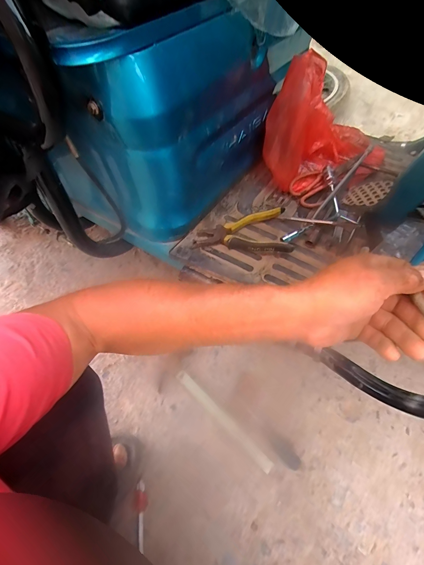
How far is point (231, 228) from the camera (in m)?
0.557
